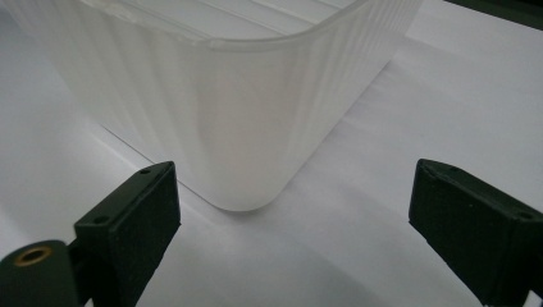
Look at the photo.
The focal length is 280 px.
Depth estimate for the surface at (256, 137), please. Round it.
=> Approximately 9 cm.
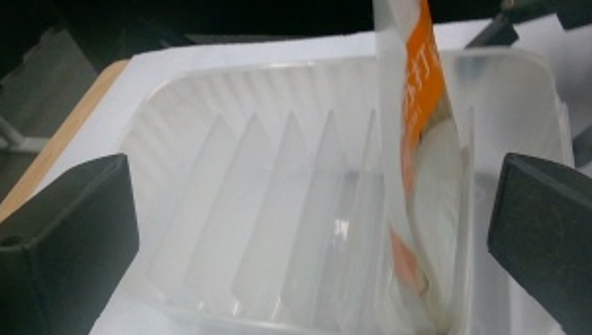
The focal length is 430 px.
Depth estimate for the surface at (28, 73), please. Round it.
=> Approximately 214 cm.
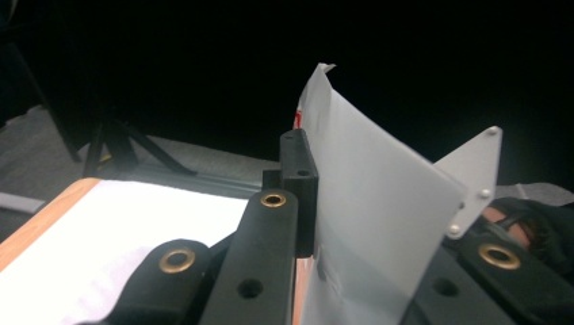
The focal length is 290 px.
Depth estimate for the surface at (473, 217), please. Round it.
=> Approximately 21 cm.
